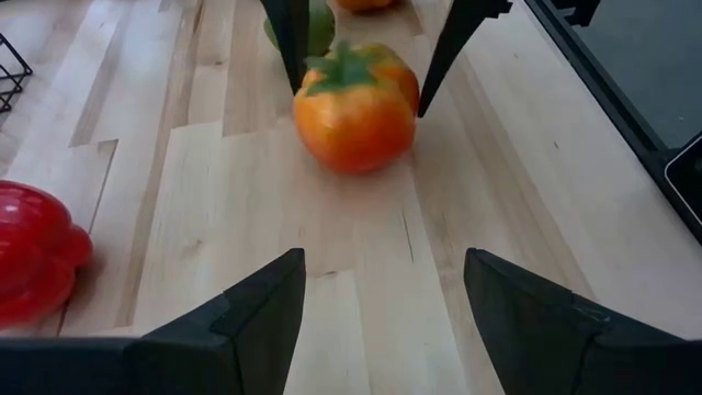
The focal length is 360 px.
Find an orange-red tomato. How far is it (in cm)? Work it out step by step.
Location: (357, 98)
Opposite edges: (354, 173), (358, 46)
Apparent size = √((358 − 354)² + (173 − 46)²) = 127 px
Physical size ≈ 7.4 cm
Depth = focal length × physical size ÷ apparent size = 360 × 7.4 ÷ 127 = 21.0 cm
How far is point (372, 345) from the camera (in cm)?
18.3
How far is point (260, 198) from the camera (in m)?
0.24
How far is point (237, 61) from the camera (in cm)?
32.2
